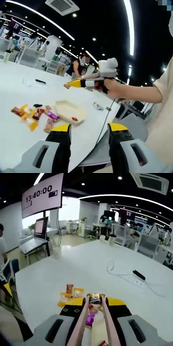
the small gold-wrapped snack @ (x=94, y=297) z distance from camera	4.5 inches
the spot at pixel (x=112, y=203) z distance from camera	173.5 inches
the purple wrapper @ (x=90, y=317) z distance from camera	9.0 inches
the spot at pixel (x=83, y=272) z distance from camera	18.8 inches
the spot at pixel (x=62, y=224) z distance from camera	171.2 inches
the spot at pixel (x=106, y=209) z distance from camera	192.2 inches
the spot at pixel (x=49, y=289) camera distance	13.7 inches
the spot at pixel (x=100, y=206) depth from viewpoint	198.0 inches
